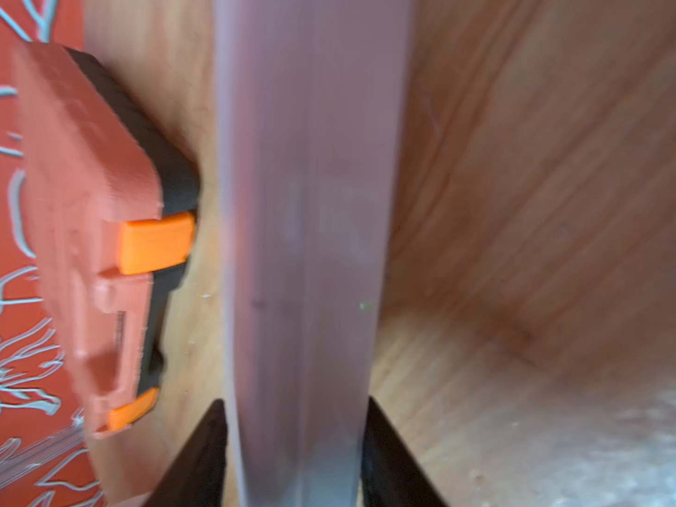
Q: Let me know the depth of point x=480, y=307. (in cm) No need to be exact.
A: About 10 centimetres.
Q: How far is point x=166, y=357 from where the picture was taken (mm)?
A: About 265 millimetres.
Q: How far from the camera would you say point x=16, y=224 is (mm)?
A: About 330 millimetres.
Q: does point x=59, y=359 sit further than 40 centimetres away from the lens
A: Yes.
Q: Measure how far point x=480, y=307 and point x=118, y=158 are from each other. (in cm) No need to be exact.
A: About 17 centimetres.
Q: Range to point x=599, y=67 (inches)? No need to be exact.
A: About 3 inches.
